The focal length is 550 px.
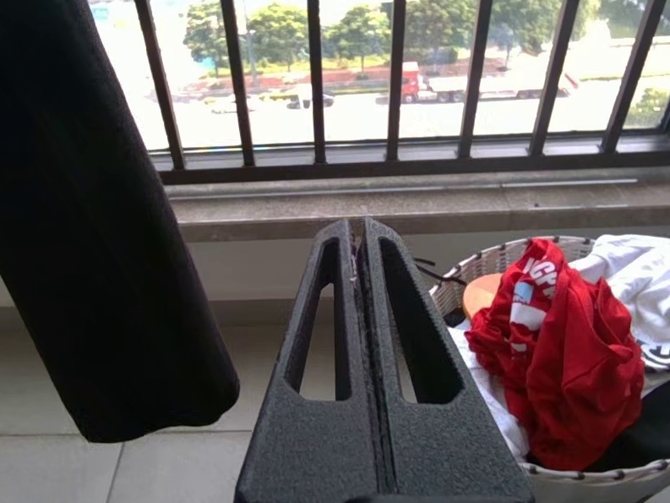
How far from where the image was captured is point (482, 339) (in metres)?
0.609

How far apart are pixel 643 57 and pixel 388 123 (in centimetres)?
40.6

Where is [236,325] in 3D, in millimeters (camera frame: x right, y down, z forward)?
(-209, 153, 1125)

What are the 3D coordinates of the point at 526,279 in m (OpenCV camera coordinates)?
(0.200, 0.029, 0.593)

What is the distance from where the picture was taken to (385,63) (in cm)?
90.5

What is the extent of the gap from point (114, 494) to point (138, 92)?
0.675 m

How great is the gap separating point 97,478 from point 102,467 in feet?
0.068

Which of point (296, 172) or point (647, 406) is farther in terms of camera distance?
point (296, 172)

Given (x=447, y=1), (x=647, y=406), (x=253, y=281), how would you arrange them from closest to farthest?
(x=647, y=406), (x=447, y=1), (x=253, y=281)

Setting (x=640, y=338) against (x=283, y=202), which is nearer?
(x=640, y=338)

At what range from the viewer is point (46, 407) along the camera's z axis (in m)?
0.992

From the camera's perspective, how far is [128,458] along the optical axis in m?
0.921

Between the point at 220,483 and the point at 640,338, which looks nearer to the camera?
the point at 640,338

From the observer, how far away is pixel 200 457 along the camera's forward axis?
0.923 m

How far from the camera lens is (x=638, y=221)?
96.2cm

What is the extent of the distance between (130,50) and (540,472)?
2.720 feet

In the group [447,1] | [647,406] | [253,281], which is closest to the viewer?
[647,406]

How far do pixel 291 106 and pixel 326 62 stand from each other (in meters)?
0.098

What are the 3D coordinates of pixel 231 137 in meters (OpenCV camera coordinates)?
(-0.193, -0.208, 0.994)

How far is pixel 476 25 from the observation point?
846 mm

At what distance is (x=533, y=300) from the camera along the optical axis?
1.906 ft

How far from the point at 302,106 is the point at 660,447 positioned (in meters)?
0.706

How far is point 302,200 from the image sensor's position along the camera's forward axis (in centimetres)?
98.5
